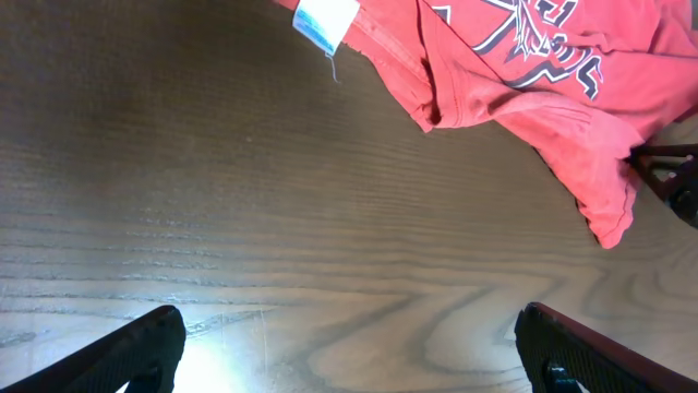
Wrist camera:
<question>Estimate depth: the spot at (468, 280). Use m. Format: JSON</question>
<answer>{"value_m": 0.295}</answer>
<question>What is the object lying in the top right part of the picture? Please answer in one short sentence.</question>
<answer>It is a crumpled reddish-pink shirt with a printed design on it.</answer>
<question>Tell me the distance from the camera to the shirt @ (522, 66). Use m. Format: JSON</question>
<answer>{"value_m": 0.306}</answer>
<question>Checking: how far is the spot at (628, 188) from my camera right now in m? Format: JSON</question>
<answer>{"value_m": 0.398}</answer>
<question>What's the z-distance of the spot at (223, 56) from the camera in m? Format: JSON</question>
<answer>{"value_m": 0.191}</answer>
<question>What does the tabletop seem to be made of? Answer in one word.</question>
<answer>Wood</answer>
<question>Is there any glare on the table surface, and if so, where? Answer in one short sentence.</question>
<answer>Yes, there is a bright patch of reflected light near the bottom left of the picture.</answer>
